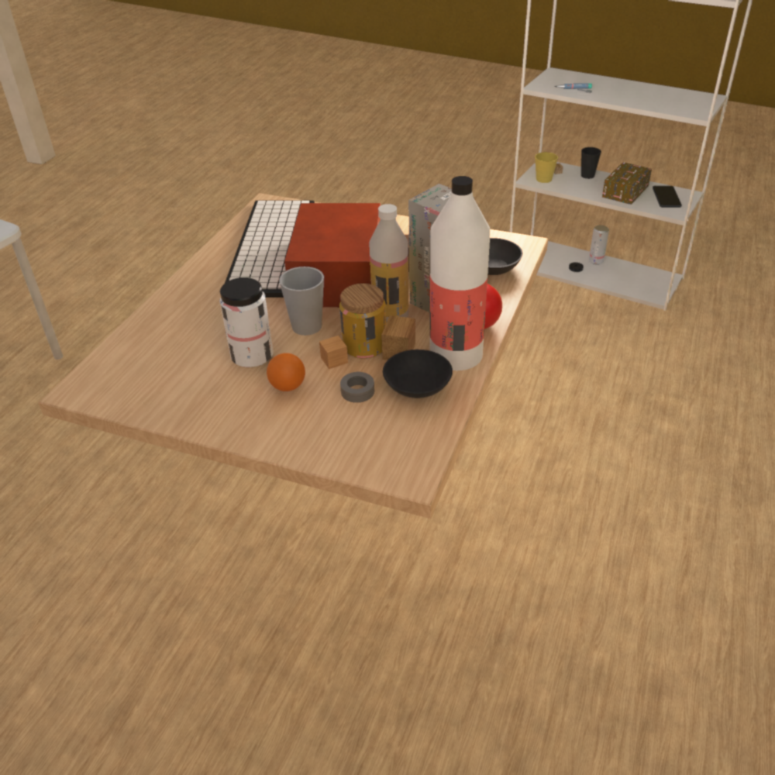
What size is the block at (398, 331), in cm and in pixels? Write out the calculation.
Real span ≈ 6.2 cm
Edges: (398, 316), (398, 352)
Span in the image = 352 − 316 = 36 px
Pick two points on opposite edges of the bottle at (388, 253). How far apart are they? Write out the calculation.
Real span ≈ 19.4 cm
Edges: (388, 204), (389, 315)
Span in the image = √((389 − 388)² + (315 − 204)²) = 111 px
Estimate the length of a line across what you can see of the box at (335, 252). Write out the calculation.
Real span ≈ 14.8 cm
Edges: (289, 246), (368, 257)
Span in the image = √((368 − 289)² + (257 − 246)²) = 80 px
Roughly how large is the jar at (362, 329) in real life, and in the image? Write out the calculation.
Real span ≈ 12.1 cm
Edges: (362, 284), (362, 358)
Span in the image = 358 − 284 = 74 px
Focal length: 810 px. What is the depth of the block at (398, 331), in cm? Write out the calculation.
Depth = focal length × real span ÷ span in the image = 810 × 6.2 ÷ 36 = 139.5 cm
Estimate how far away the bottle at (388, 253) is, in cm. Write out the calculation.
Depth = focal length × real span ÷ span in the image = 810 × 19.4 ÷ 111 = 141.6 cm
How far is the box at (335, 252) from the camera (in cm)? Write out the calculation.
Depth = focal length × real span ÷ span in the image = 810 × 14.8 ÷ 80 = 149.8 cm
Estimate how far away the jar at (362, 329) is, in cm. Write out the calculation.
Depth = focal length × real span ÷ span in the image = 810 × 12.1 ÷ 74 = 132.4 cm
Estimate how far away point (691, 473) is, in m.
2.129
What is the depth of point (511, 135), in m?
3.811
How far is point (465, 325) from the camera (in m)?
1.255
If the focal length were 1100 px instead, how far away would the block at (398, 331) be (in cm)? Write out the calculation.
Depth = focal length × real span ÷ span in the image = 1100 × 6.2 ÷ 36 = 189.4 cm
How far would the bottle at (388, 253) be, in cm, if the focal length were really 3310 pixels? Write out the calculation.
Depth = focal length × real span ÷ span in the image = 3310 × 19.4 ÷ 111 = 578.5 cm
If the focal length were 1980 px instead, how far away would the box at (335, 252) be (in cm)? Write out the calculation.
Depth = focal length × real span ÷ span in the image = 1980 × 14.8 ÷ 80 = 366.3 cm
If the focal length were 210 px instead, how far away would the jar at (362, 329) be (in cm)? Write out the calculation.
Depth = focal length × real span ÷ span in the image = 210 × 12.1 ÷ 74 = 34.3 cm
